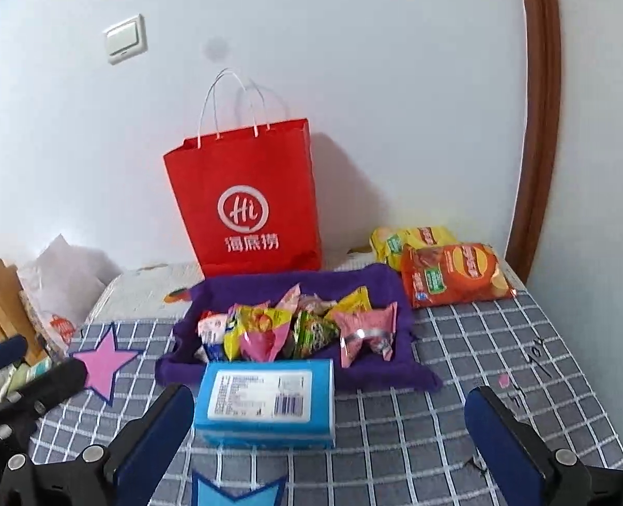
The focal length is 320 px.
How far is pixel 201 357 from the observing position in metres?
0.43

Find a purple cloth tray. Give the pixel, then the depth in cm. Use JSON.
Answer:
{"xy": [376, 285], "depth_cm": 51.5}

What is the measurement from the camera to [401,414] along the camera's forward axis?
13.15 inches

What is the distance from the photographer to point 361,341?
1.275 feet

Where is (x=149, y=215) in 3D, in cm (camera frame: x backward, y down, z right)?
(-63.7, -9.2, -35.8)

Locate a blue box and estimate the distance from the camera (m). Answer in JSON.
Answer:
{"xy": [267, 401], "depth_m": 0.309}

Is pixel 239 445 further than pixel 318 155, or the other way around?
pixel 318 155

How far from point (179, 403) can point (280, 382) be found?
0.25 metres

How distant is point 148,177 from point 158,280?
0.742 feet

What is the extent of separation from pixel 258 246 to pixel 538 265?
63.2 centimetres

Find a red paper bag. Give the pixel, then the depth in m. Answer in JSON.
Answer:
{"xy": [246, 192], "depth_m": 0.492}

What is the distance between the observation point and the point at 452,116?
0.54m

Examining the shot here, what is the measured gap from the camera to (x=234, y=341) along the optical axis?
0.40m

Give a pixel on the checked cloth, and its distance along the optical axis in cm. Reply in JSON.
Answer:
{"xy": [407, 461], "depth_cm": 28.0}

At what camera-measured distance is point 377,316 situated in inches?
16.06

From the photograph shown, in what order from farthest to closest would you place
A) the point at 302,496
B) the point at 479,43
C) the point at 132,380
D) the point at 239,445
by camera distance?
the point at 479,43
the point at 132,380
the point at 239,445
the point at 302,496

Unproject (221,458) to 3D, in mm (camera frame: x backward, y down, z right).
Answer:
(-302, 234, -110)

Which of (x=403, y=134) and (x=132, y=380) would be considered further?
(x=403, y=134)

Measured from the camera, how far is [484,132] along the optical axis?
55.4 cm

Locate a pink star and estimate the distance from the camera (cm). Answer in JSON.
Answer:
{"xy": [104, 360], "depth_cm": 45.1}

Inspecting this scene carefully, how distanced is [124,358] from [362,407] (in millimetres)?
398

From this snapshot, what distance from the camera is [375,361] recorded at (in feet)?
1.33

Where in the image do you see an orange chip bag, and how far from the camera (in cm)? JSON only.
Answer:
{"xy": [456, 275], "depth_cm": 48.0}
